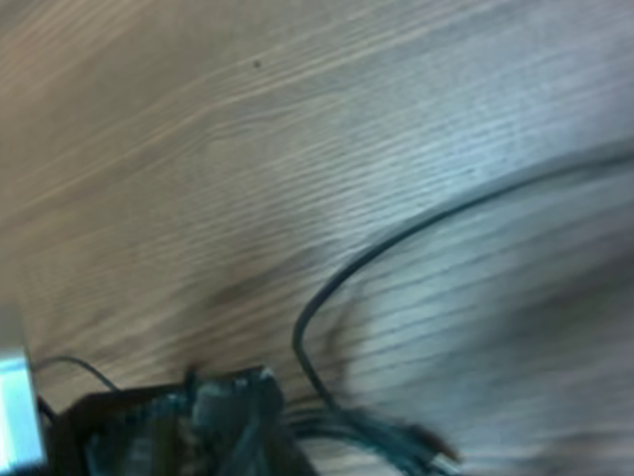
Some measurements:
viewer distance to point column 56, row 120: 386 millimeters.
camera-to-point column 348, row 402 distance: 316 millimeters.
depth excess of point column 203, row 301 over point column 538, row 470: 60 millimeters.
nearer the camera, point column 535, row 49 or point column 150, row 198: Point column 535, row 49.
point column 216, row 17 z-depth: 342 millimeters.
